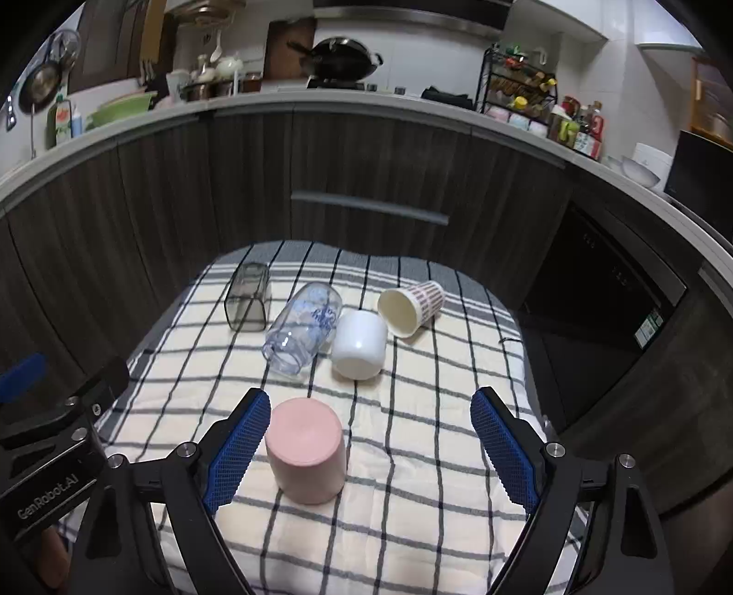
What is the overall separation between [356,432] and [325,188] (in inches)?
34.84

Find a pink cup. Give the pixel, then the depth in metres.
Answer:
[305, 452], 0.170 metres

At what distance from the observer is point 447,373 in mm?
369

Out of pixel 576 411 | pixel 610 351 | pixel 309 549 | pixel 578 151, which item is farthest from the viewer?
pixel 578 151

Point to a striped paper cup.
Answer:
(410, 304)

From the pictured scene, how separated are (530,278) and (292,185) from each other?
1.00m

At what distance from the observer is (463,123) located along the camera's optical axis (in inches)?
29.08

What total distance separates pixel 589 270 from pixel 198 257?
1438 mm

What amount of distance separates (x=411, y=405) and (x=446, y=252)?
817 millimetres

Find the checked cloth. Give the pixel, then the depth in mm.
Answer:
[412,440], 288 mm

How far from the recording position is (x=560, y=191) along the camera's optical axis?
77.9cm

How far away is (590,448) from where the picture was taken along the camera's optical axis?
0.45 m

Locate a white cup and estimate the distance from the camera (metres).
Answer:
[359,344], 0.319 metres

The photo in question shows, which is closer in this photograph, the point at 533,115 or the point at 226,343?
the point at 226,343

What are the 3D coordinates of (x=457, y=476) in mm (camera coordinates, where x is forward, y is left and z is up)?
(254, -100, -195)

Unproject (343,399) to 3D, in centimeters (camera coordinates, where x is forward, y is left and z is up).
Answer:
(32.4, 2.8, -12.2)

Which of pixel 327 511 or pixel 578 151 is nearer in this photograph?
pixel 327 511

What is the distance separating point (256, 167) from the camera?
94.6cm

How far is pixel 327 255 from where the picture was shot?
566 mm

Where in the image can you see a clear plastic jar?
(304, 327)

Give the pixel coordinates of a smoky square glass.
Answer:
[249, 297]

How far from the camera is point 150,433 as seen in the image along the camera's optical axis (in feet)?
0.77

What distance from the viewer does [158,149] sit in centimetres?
65.0
